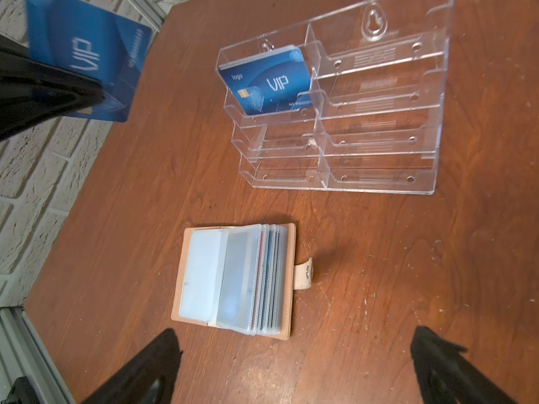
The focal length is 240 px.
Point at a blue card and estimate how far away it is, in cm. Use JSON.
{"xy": [267, 79], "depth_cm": 22.2}
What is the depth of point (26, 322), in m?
0.467
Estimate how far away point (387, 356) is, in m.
0.186
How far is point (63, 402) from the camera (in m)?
0.341
